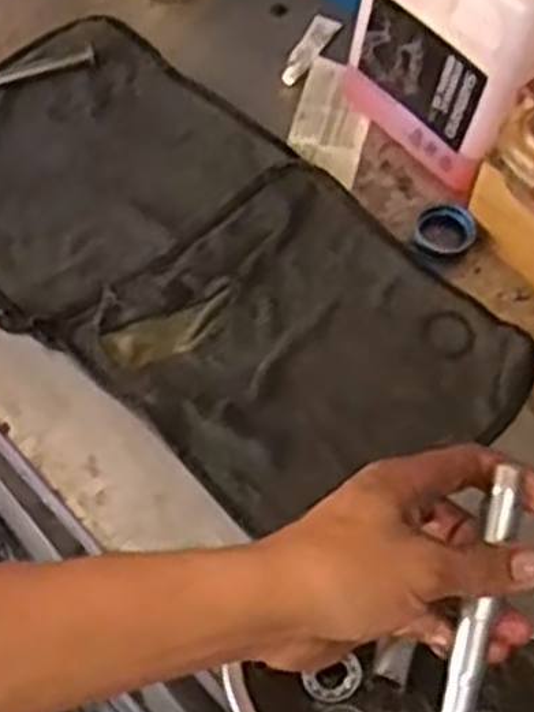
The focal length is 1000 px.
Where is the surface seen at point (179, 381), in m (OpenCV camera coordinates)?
(-0.054, 0.016, 0.614)

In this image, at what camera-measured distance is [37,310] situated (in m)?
0.633

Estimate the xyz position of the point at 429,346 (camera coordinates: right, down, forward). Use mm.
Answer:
(103, -6, 645)

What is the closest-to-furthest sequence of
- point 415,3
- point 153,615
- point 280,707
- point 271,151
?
point 153,615, point 280,707, point 415,3, point 271,151

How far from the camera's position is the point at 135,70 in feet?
2.380

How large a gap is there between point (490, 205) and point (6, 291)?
313 mm

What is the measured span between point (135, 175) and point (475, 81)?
0.230 metres

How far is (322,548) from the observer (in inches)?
16.15

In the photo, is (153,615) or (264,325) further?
(264,325)

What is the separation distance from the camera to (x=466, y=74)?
2.066 feet

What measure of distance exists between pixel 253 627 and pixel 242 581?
0.83 inches

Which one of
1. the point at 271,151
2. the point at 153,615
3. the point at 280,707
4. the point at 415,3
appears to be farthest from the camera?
the point at 271,151

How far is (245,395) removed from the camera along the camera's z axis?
61.7 cm

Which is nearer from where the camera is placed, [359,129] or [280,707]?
[280,707]

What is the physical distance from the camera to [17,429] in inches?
23.39

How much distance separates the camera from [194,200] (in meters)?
0.679

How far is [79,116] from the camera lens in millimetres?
709

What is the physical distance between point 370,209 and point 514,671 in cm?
31.5

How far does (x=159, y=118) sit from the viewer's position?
71.0cm

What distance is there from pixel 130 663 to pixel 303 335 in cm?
29.9

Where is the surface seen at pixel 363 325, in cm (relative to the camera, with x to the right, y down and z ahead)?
(6.2, -1.9, 64.8)

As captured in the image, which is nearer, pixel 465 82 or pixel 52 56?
pixel 465 82

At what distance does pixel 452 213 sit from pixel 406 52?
109 millimetres
